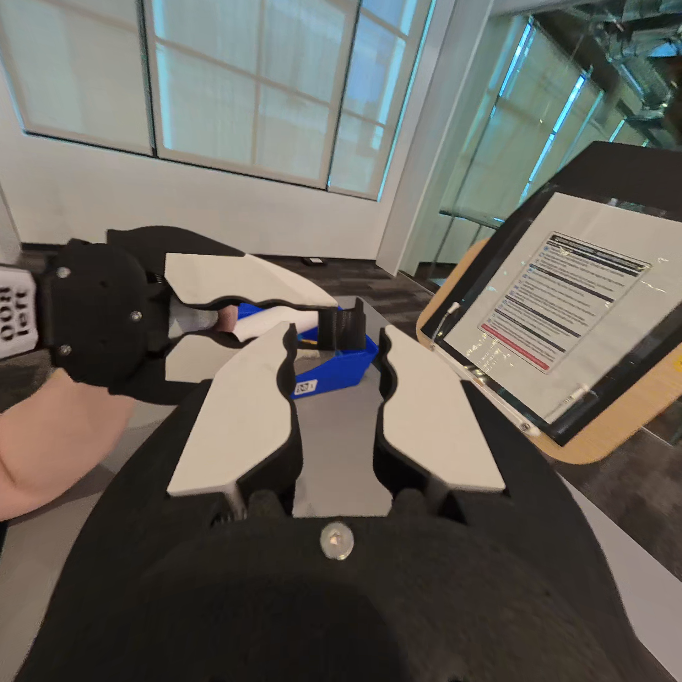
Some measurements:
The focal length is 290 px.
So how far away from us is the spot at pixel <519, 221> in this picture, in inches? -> 18.5 inches.
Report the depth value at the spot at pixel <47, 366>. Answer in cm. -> 131.6 centimeters.
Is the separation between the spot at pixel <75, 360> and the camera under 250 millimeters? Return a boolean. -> True
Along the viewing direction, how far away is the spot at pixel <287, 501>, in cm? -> 37.9 centimeters.
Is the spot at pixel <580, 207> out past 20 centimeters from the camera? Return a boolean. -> True
